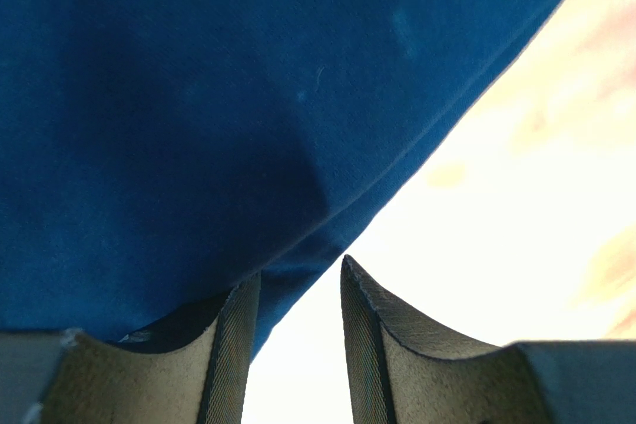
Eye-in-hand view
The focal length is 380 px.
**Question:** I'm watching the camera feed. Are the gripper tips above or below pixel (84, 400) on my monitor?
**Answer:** above

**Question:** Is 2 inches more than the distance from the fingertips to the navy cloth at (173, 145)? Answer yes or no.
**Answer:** no

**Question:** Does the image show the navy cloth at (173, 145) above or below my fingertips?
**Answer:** above

